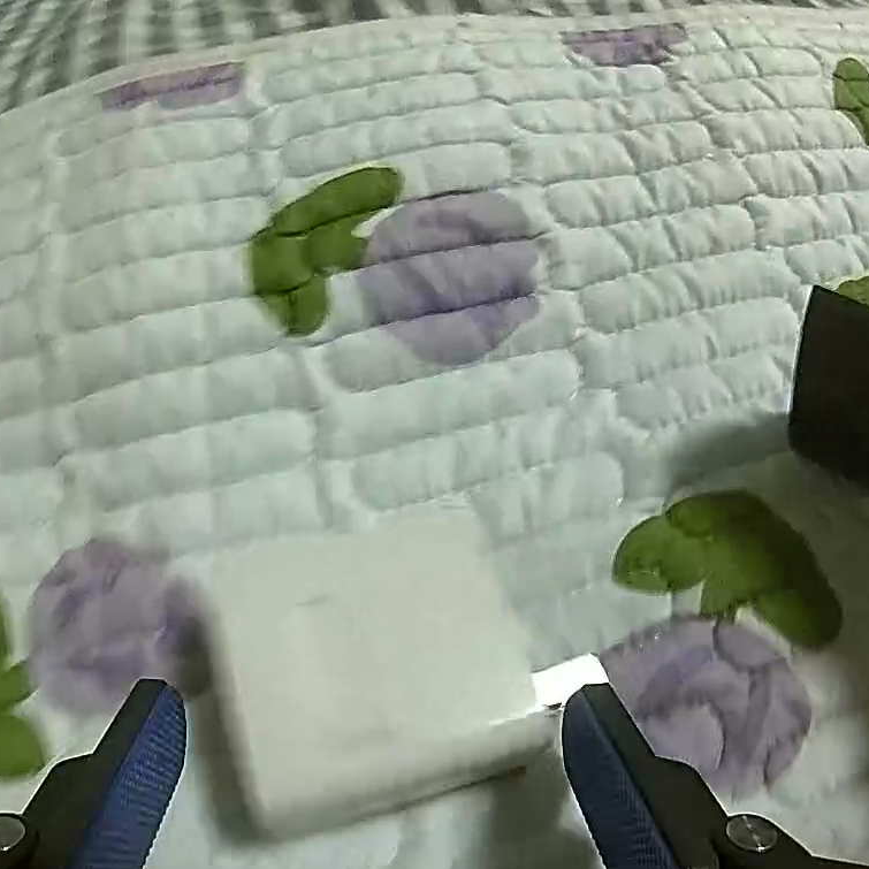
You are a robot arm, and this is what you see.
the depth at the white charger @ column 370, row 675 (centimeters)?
The depth is 11.7 cm.

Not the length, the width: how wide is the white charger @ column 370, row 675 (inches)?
Probably around 2.1 in.

